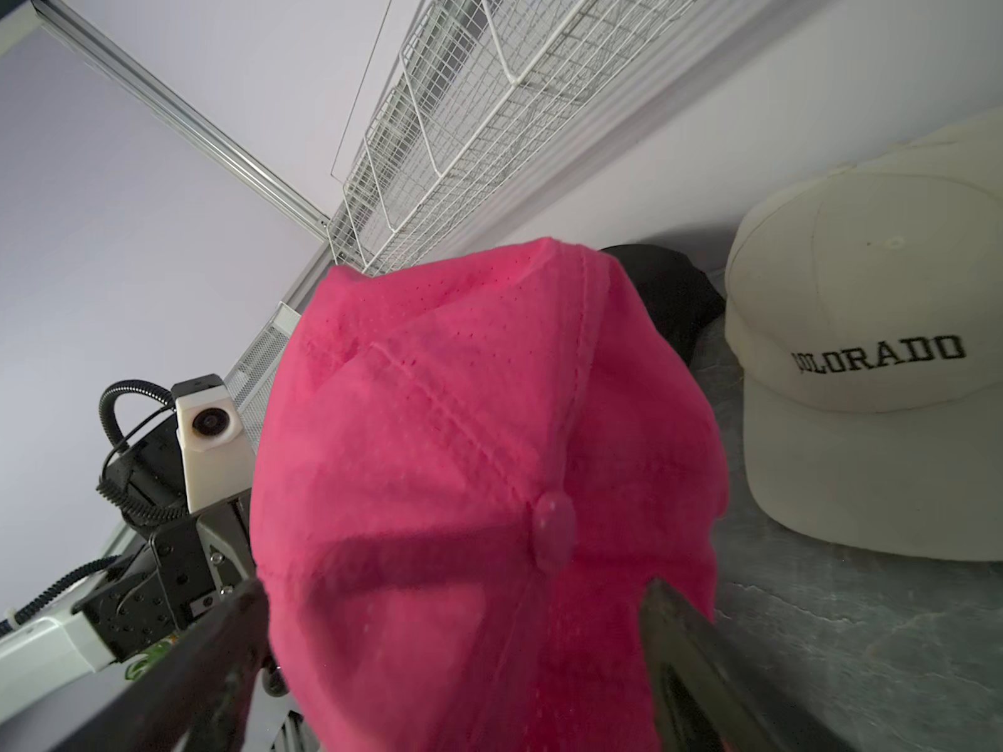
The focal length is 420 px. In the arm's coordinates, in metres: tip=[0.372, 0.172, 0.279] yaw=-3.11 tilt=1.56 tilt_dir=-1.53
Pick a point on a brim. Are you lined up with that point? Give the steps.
Brim: pixel (928, 481)
Where the gripper would land if it went straight down: (451, 606)
Gap right in the picture ≈ 0.111 m
Gap up in the picture ≈ 0.116 m
Picture right, in the arm's axes = (cos(yaw), sin(yaw)) = (cos(-3.11), sin(-3.11)) = (-1.000, -0.032)
Picture up, in the arm's axes = (-sin(yaw), cos(yaw)) = (0.032, -1.000)
Move = gap right × picture right + gap up × picture up = 0.111 × (-1.000, -0.032) + 0.116 × (0.032, -1.000) = (-0.107, -0.120) m
New position = tip + move = (0.372, 0.172) + (-0.107, -0.120) = (0.265, 0.052) m
Length of the move = √((-0.107)² + (-0.120)²) = 0.161 m
Lined up (within 0.02 m)? 0.161 ≥ 0.02, so no
